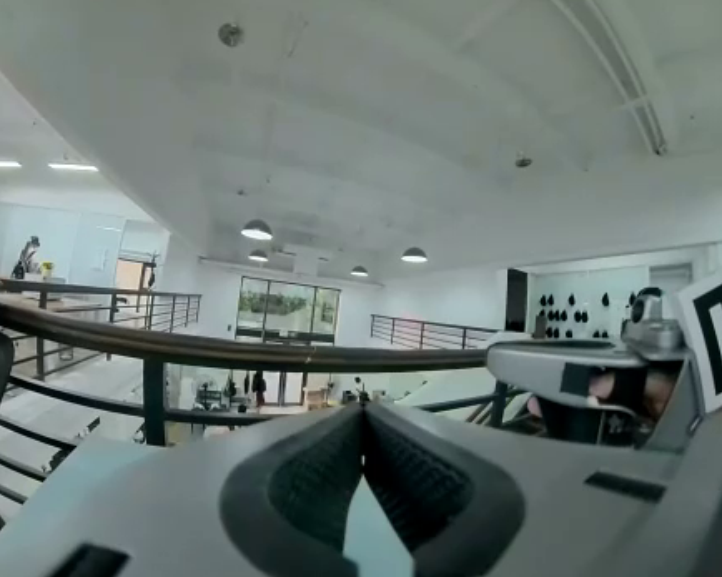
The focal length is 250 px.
- Say the depth of pixel (286,313). Use m. No need to be exact.
- 7.4 metres
- How far away from the viewer does pixel (469,65) sit, in m? No need to be exact.
- 1.9 metres
- What's the distance from my viewpoint to pixel (305,388), in m? No need to be exact.
- 8.2 metres
- Say which is nearer to the lens: pixel (423,235) or pixel (514,175).
- pixel (514,175)
- Distance of pixel (178,187) from the lens, in m? No need to be exact.
- 3.5 metres
